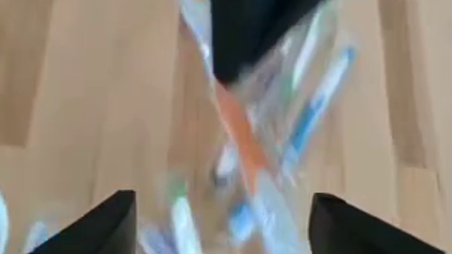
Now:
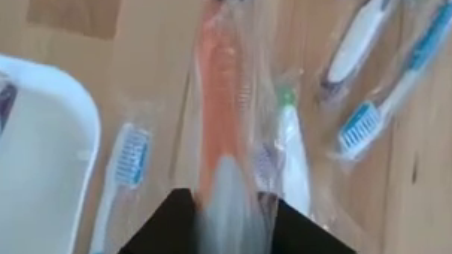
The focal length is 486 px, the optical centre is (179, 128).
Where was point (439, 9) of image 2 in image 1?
[303, 112]
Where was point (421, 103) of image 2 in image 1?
[297, 190]
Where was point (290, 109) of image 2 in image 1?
[181, 200]
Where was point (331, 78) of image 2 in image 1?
[219, 173]
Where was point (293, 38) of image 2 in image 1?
[184, 140]
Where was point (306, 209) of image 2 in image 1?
out of view
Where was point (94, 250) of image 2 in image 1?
out of view
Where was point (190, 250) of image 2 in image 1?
on the gripper
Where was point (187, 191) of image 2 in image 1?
on the gripper
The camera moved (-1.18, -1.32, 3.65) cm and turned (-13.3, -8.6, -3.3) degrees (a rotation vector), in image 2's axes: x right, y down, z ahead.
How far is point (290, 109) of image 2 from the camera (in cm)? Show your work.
Same point in image 1: (181, 200)
Lens distortion: small
With the camera's turn undone = (181, 200) rotated by (13.3, 8.6, 3.3) degrees = (254, 89)
Shift in x = 254 - 290 = -36 px
Pixels from centre = 254 - 179 = 75 px
Depth = (focal length * move right - pixels from centre * move ahead) / shift = (486 * (-1.18) - 75 * 3.65) / (-36) = (-573.48 - 273.75) / (-36) = -847.23 / (-36) = 23.5 cm
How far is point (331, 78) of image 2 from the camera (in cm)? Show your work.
Same point in image 1: (219, 173)
Lens distortion: small
With the camera's turn undone = (219, 173) rotated by (13.3, 8.6, 3.3) degrees = (295, 64)
Shift in x = 295 - 331 = -36 px
Pixels from centre = 295 - 179 = 116 px
Depth = (focal length * move right - pixels from centre * move ahead) / shift = (486 * (-1.18) - 116 * 3.65) / (-36) = (-573.48 - 423.4) / (-36) = -996.88 / (-36) = 27.7 cm
